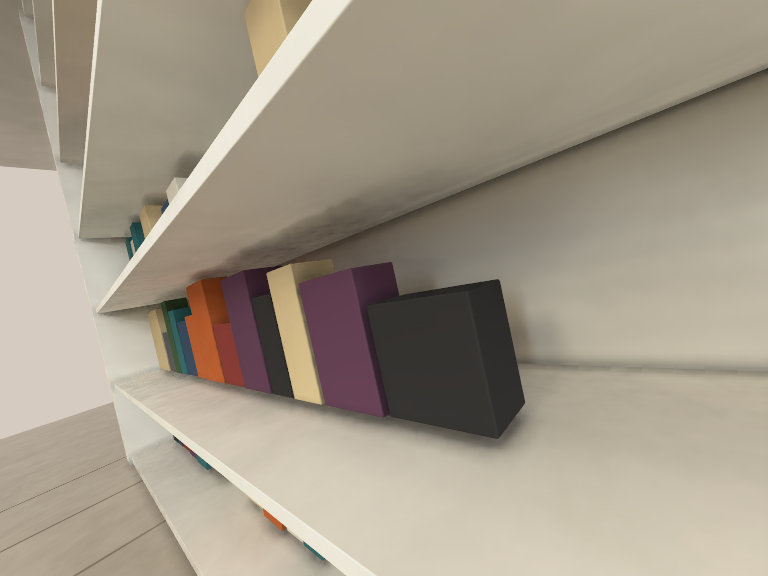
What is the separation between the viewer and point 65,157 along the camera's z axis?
6.279ft

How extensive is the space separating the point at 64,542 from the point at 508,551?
2.056 m

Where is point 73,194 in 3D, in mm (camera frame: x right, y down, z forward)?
(-2024, -609, 1975)

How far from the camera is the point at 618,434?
427 millimetres

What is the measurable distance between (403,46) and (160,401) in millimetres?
1478

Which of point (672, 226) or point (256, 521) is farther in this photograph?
point (256, 521)

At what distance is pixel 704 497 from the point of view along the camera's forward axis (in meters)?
0.305

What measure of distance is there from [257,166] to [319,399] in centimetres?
54.0

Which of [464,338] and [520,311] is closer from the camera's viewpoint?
[464,338]

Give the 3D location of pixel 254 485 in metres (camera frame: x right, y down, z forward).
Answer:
(-0.212, 0.323, 0.496)

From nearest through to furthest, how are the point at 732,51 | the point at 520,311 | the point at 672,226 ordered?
the point at 732,51, the point at 672,226, the point at 520,311

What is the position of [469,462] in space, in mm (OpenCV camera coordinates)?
(123, 251, 437)

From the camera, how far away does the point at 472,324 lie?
438 millimetres

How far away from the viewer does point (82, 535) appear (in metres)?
1.366

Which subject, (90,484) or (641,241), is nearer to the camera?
(641,241)

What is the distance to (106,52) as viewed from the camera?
2.425ft

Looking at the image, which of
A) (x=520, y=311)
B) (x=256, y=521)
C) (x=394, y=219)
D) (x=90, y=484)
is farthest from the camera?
(x=90, y=484)

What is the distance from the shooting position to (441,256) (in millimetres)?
878

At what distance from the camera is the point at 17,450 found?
9.420 ft

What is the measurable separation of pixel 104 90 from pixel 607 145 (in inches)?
50.26

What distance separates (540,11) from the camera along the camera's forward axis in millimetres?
248

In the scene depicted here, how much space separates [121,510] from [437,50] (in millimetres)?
2241

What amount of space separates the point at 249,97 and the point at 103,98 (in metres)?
0.952
